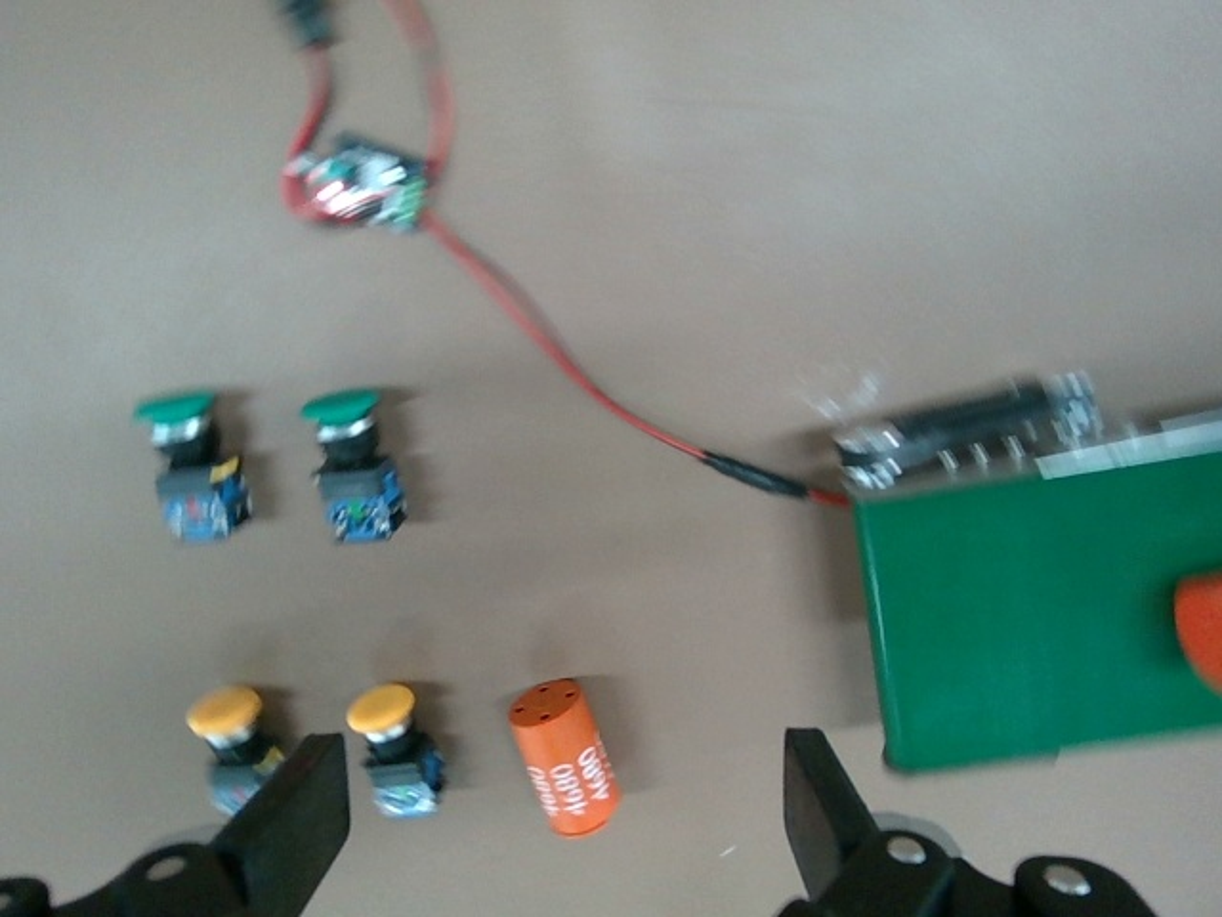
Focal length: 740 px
How far should the jaws open to grab the orange cylinder at x=554, y=725? (in centimetres)
Answer: 4.6 cm
Can u tell how long the orange cylinder at x=554, y=725 is
(in centimetres)
Answer: 8.9 cm
